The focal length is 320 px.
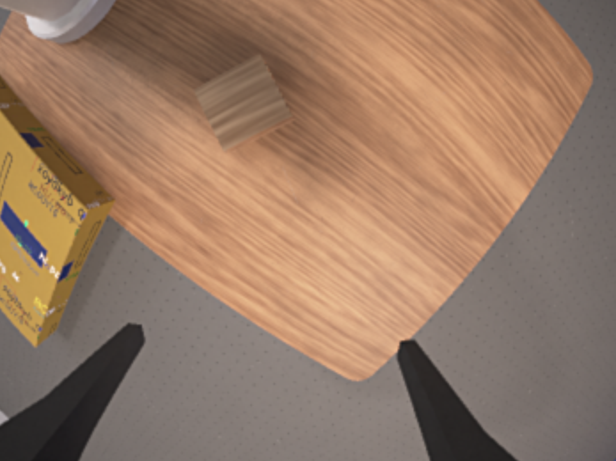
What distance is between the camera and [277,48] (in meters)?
0.17

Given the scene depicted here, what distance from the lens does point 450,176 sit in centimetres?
18.6

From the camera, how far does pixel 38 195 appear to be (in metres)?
0.16

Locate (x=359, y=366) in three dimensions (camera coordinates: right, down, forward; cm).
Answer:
(3.8, 10.1, 22.3)

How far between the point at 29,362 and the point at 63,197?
248 mm

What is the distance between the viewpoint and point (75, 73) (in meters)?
0.17

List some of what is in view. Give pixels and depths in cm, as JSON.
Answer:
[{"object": "block", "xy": [244, 103], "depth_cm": 15.0}, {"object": "box", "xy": [16, 204], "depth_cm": 15.9}]

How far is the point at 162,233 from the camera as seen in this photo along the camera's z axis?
198mm

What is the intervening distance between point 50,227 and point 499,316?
32.7cm

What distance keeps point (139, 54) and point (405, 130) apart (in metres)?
0.18

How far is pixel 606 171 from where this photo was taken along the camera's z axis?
18.0 centimetres

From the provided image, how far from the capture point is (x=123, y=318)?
8.57 inches

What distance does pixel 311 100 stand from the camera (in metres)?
0.17

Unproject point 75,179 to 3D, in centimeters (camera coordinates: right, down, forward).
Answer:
(-15.1, -3.2, 17.0)
